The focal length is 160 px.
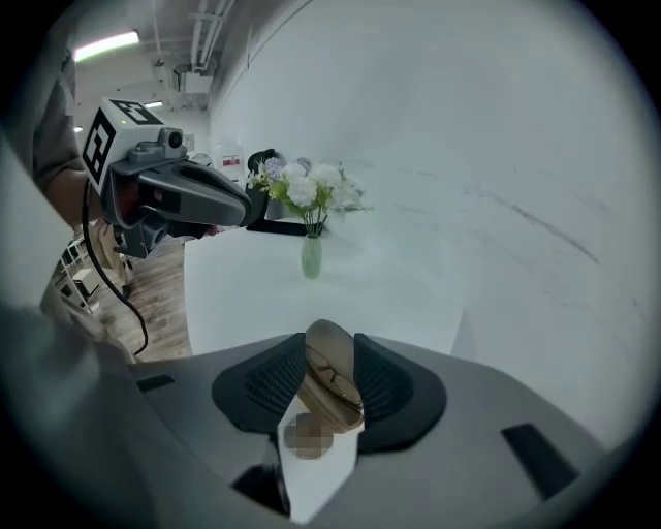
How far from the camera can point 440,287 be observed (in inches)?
16.37

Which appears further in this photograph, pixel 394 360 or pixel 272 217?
pixel 272 217

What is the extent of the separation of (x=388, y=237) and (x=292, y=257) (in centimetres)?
33.0

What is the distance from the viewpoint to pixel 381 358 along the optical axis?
0.254ft

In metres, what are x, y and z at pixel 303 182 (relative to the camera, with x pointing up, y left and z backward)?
(0.113, 0.042, -0.207)

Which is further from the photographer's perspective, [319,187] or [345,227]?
[345,227]

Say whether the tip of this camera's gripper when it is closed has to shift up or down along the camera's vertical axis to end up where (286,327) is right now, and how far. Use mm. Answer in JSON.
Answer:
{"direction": "down", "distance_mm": 82}

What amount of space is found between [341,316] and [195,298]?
1.194 feet

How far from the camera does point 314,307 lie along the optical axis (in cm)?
35.6

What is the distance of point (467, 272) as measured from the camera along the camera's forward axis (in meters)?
0.344

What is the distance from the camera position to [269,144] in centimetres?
85.2

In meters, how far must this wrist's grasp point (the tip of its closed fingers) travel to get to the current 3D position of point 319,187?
0.228

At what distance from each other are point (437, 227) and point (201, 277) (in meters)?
0.678

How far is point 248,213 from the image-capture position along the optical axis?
13.3 cm

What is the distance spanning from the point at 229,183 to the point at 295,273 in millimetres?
343

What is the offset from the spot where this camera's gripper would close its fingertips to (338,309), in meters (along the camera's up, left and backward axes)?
(-0.061, -0.021, -0.253)

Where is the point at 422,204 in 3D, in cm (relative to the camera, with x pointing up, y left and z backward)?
(16.0, -25.3, -38.7)

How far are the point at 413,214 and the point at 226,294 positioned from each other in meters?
0.552

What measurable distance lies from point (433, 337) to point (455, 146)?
462 mm

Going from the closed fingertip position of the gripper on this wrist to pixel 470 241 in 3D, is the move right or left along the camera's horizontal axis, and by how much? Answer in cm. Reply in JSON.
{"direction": "right", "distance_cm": 35.9}

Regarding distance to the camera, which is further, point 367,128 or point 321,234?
point 321,234

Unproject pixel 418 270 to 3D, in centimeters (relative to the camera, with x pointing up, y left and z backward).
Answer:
(-2.8, -27.4, -45.8)

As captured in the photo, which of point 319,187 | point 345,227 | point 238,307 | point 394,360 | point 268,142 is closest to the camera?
point 394,360

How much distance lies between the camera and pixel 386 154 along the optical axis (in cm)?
40.5

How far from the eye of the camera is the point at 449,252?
14.59 inches

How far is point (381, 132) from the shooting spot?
0.385 meters

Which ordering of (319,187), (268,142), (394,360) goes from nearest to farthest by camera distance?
(394,360)
(319,187)
(268,142)
